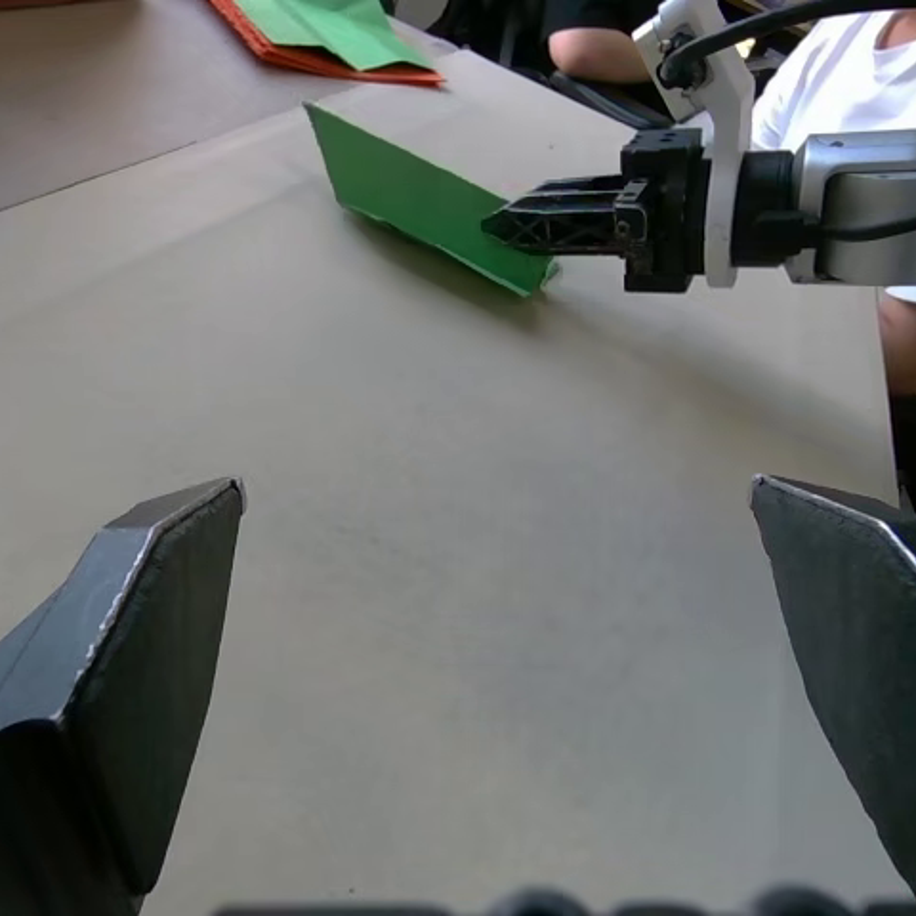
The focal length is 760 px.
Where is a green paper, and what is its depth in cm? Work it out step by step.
Location: (384, 182)
Endpoints: (405, 233), (438, 168)
Apparent span = sqrt((438 - 405)^2 + (233 - 168)^2) = 73 px
Actual span ≈ 3.2 cm
Distance from the camera = focal length * actual span / apparent span = 760 * 3.2 / 73 = 33.3 cm
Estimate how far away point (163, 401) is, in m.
0.237
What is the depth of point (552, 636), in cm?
22.0
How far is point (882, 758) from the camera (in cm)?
7.3
